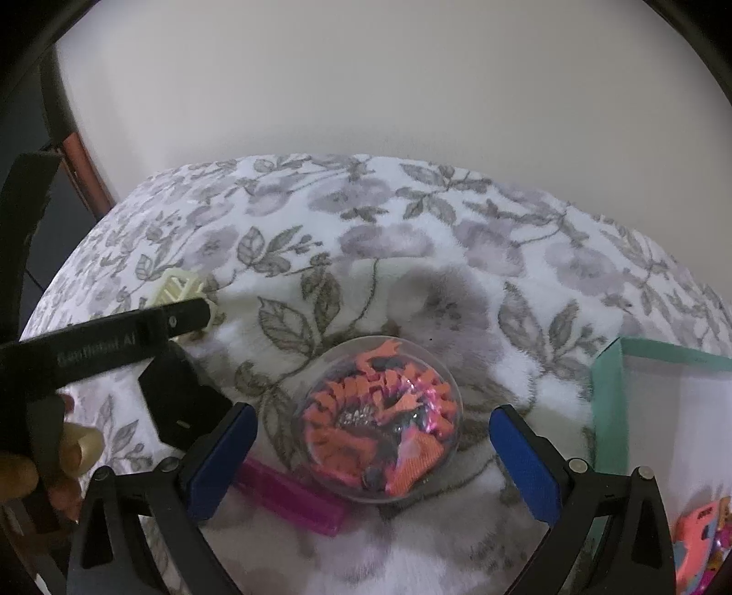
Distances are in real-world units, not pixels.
Measured point to point, the spot at (185, 417) and the spot at (228, 242) are 164 millimetres apart.
The distance between the camera and the spot at (338, 275) comes out to 176 millimetres.
The distance from the spot at (362, 134) to the spot at (338, 275) is 222 millimetres.
The spot at (185, 417) has a depth from the camera of 111 millimetres.
From where the picture was taken, the spot at (393, 529) is about 99 millimetres away.
Looking through the camera, the spot at (228, 242) is about 220 millimetres away.
From where the picture was taken, the spot at (154, 295) is about 154 millimetres away.
Seen from the camera, the spot at (454, 215) lies at a depth of 208 millimetres.
